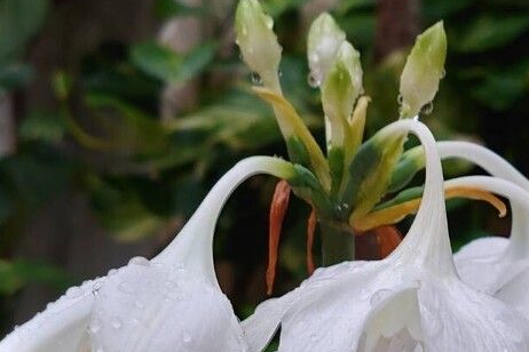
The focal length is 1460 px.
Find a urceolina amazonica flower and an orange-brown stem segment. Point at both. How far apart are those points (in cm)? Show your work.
Urceolina amazonica flower: pixel (400, 319), depth ≈ 30.4 cm
Orange-brown stem segment: pixel (276, 230), depth ≈ 34.0 cm
Offset in the image plane ≈ 3.3 cm
Depth offset = 34.0 - 30.4 = 3.6 cm
Distance = sqrt(offset in the image plane^2 + depth offset^2) = sqrt(3.3^2 + 3.6^2) = 4.9 cm
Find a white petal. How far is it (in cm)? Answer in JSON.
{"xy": [320, 343], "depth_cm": 29.4}
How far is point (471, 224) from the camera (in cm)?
61.1
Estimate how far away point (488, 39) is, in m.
0.67
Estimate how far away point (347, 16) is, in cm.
69.7
